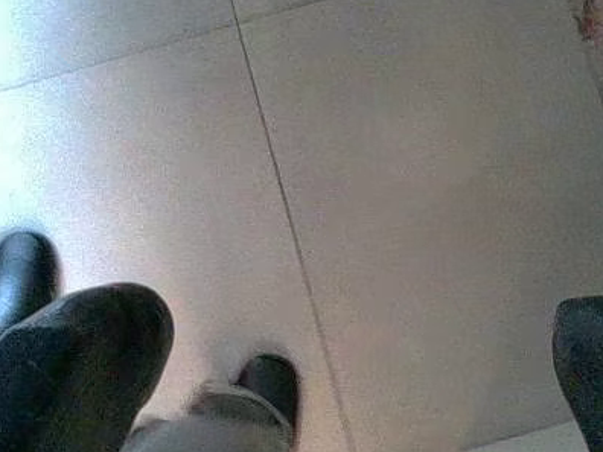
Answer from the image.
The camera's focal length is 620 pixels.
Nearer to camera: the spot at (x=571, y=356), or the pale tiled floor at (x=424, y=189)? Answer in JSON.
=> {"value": "spot at (x=571, y=356)"}
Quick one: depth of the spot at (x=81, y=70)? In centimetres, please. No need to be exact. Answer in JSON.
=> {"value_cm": 64}
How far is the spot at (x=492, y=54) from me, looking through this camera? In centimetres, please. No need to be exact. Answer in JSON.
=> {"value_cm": 63}
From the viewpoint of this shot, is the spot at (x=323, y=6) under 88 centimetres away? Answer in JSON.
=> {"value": true}
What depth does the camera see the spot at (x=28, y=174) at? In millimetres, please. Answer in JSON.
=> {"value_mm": 636}
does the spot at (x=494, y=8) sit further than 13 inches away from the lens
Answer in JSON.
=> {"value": true}
